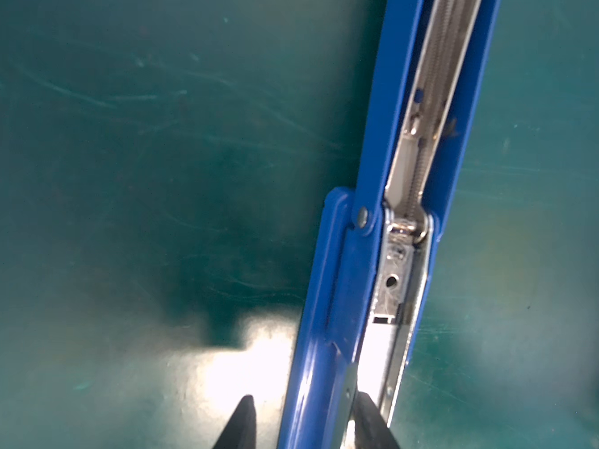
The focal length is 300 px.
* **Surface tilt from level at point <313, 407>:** 42 degrees
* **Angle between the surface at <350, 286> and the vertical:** 10 degrees
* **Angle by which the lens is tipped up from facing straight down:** 17 degrees
